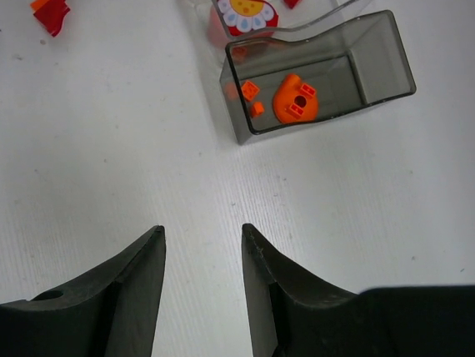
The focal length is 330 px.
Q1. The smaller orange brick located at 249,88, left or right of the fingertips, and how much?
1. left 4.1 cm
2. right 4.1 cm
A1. 2

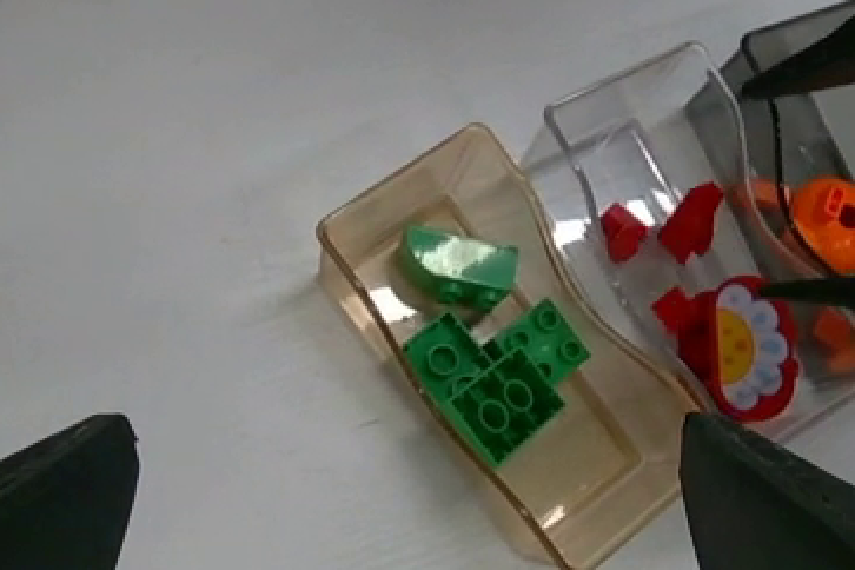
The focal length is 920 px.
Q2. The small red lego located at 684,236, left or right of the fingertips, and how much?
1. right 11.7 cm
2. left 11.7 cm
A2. 1

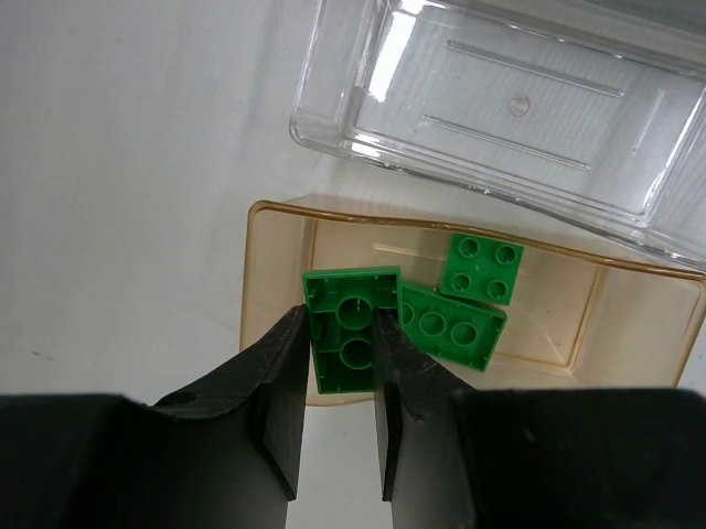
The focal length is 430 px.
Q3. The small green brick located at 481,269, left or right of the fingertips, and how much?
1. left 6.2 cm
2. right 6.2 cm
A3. 2

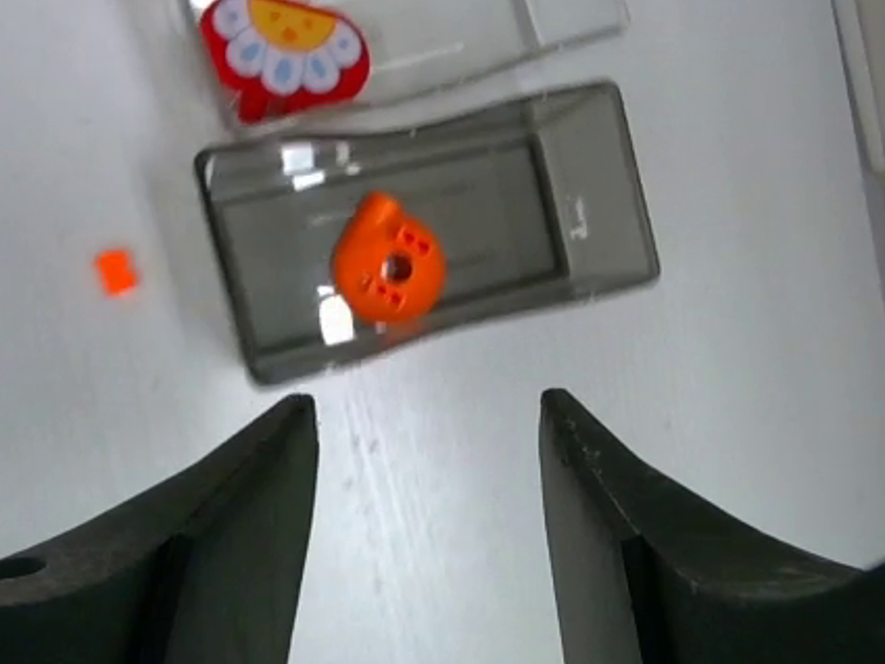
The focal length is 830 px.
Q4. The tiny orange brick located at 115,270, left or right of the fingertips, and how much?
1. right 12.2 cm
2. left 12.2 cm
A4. 2

